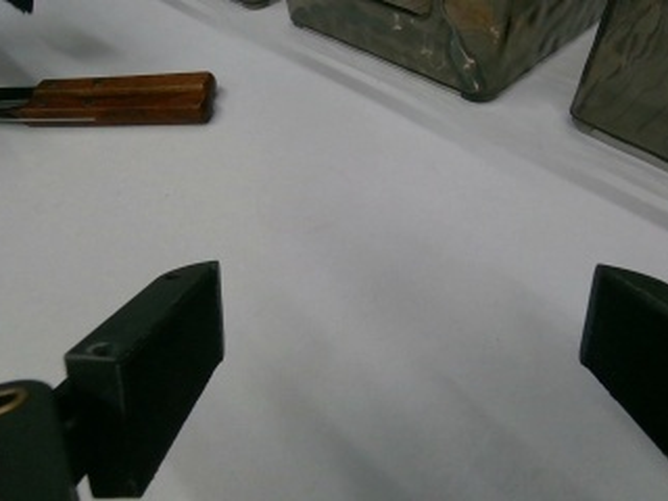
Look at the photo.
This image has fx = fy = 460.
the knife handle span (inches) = 4
